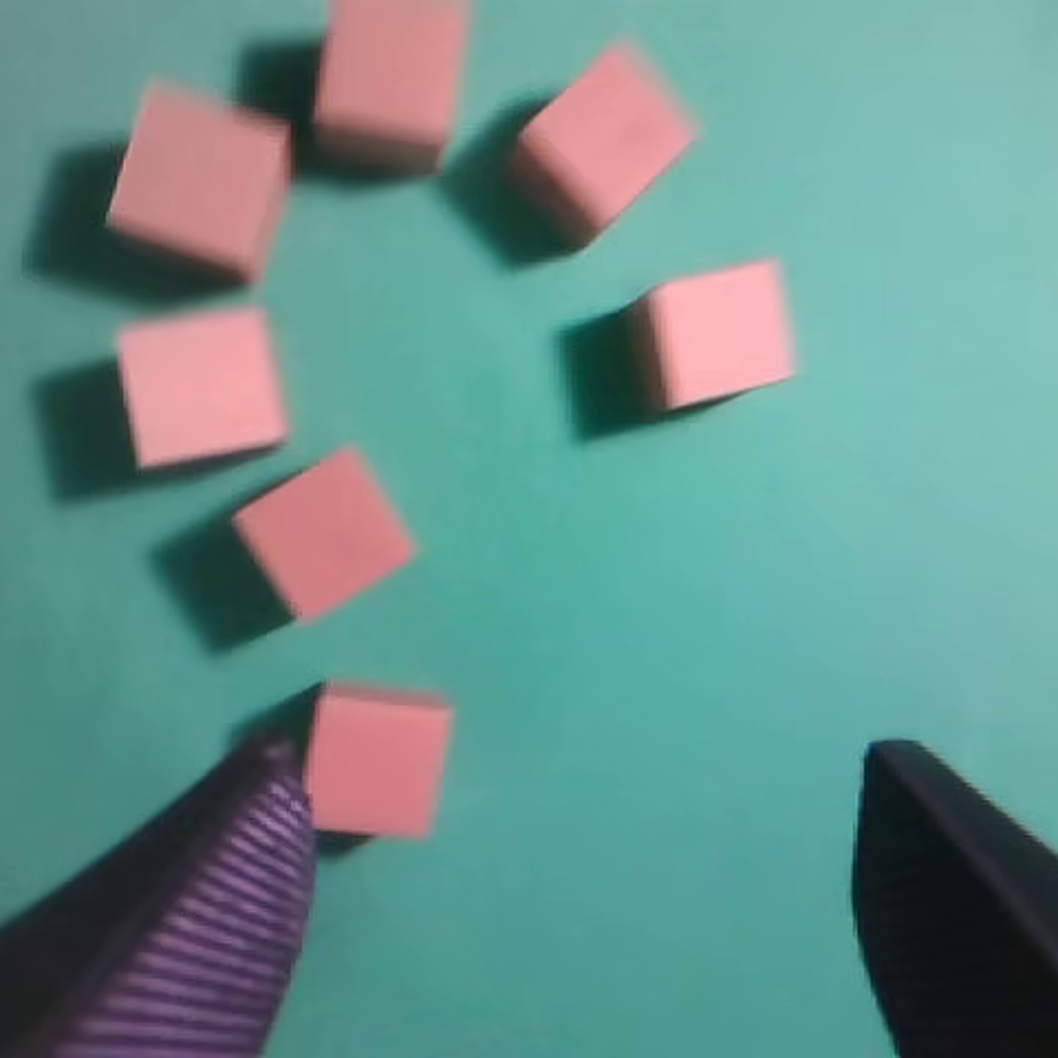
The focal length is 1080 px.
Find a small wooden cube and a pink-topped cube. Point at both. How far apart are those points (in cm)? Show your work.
Small wooden cube: pixel (611, 133), depth ≈ 27.6 cm
Pink-topped cube: pixel (391, 67), depth ≈ 26.4 cm
Difference in the image plane ≈ 5.5 cm
Depth difference = 27.6 − 26.4 = 1.2 cm
Straight-line distance = √(difference in the image plane² + depth difference²) = √(5.5² + 1.2²) = 5.6 cm
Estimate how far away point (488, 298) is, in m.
0.300
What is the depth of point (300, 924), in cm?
9.4
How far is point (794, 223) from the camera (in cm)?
31.9
